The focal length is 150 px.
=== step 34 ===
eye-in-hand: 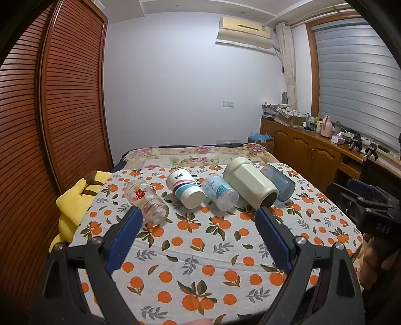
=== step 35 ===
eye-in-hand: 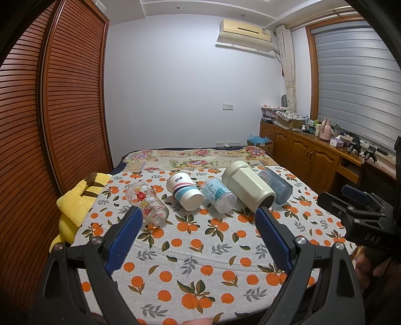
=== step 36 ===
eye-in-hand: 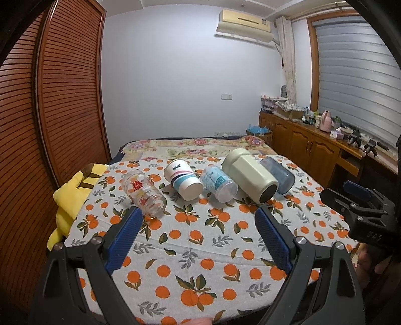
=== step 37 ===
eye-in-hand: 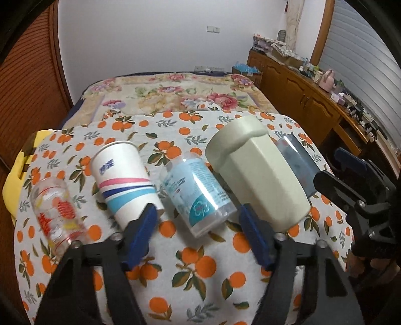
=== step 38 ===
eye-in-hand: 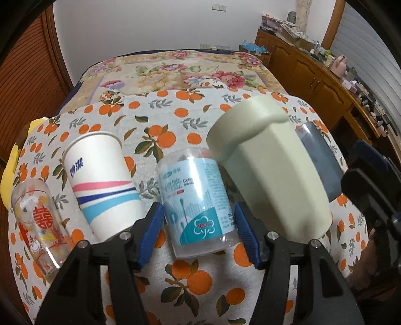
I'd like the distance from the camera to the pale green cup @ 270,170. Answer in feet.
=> ~0.3 feet
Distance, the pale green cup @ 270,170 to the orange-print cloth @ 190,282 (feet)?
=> ~0.4 feet
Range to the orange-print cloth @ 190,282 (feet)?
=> ~0.4 feet
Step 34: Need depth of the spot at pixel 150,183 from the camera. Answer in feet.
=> ~1.5 feet
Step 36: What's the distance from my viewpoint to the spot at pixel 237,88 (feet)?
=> ~6.9 feet
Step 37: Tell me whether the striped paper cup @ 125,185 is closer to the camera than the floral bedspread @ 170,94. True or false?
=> true
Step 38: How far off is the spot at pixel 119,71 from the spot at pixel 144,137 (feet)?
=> ~2.9 feet
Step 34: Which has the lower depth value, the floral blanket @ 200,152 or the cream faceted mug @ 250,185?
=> the cream faceted mug
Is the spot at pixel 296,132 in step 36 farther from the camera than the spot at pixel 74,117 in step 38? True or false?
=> true
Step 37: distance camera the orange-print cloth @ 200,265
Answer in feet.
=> ~0.5 feet
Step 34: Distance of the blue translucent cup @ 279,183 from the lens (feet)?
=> ~1.2 feet
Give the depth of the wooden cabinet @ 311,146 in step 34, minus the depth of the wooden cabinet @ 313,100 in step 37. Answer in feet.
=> 1.1 feet
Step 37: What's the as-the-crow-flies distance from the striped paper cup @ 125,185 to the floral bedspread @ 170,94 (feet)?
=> ~2.9 feet
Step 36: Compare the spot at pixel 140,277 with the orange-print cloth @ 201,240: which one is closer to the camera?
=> the spot at pixel 140,277
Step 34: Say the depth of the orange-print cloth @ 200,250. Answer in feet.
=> ~0.8 feet
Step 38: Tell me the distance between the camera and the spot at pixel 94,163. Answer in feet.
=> ~0.3 feet
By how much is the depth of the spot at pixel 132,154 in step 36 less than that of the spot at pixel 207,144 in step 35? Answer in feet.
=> 4.1 feet
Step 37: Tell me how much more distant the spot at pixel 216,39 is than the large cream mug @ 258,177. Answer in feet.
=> ~4.4 feet
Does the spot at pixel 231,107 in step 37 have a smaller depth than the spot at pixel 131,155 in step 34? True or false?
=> true
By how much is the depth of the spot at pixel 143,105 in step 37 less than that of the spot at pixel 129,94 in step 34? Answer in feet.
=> 3.7 feet
